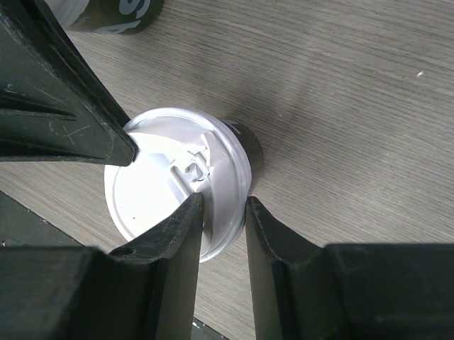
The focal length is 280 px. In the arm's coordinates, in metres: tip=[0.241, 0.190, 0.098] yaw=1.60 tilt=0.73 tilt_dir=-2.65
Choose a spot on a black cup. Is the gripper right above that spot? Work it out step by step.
Black cup: pixel (248, 139)
Spot straight below the gripper: (222, 203)
Offset right in the image: about -0.008 m (as if seen from straight overhead; perspective puts the point's pixel right of the landing spot)
Offset up in the image: about 0.025 m
Image right, in the arm's axes = (cos(yaw), sin(yaw)) = (cos(1.60), sin(1.60)) = (-0.029, 1.000)
Image up, in the arm's axes = (-sin(yaw), cos(yaw)) = (-1.000, -0.029)
Move = offset right * image right + offset up * image up = -0.008 * (-0.029, 1.000) + 0.025 * (-1.000, -0.029) = (-0.025, -0.009) m
New position = tip + move = (0.241, 0.190) + (-0.025, -0.009) = (0.216, 0.181) m
Distance to move = sqrt((-0.025)^2 + (-0.009)^2) = 0.027 m
Lined up (within 0.02 m)? 0.027 >= 0.02, so no
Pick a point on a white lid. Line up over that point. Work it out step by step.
White lid: pixel (189, 154)
Spot straight below the gripper: (222, 203)
Offset right in the image: about -0.009 m
Offset up in the image: about 0.029 m
Image right, in the arm's axes = (cos(yaw), sin(yaw)) = (cos(1.60), sin(1.60)) = (-0.029, 1.000)
Image up, in the arm's axes = (-sin(yaw), cos(yaw)) = (-1.000, -0.029)
Move = offset right * image right + offset up * image up = -0.009 * (-0.029, 1.000) + 0.029 * (-1.000, -0.029) = (-0.029, -0.010) m
New position = tip + move = (0.241, 0.190) + (-0.029, -0.010) = (0.212, 0.180) m
Distance to move = sqrt((-0.029)^2 + (-0.010)^2) = 0.031 m
Lined up already (within 0.02 m)? 0.031 >= 0.02, so no
